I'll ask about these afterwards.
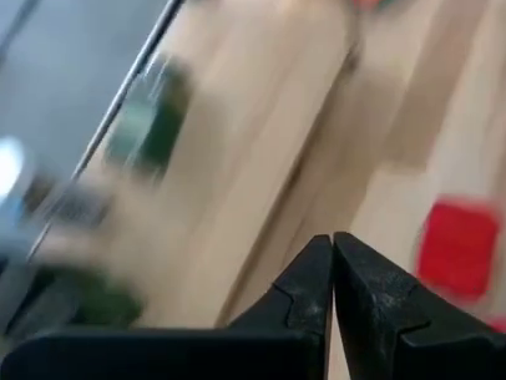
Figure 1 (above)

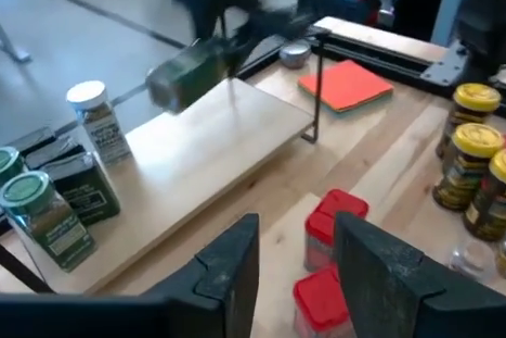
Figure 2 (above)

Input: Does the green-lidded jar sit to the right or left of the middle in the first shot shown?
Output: left
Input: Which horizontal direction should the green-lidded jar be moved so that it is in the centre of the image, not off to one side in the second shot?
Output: right
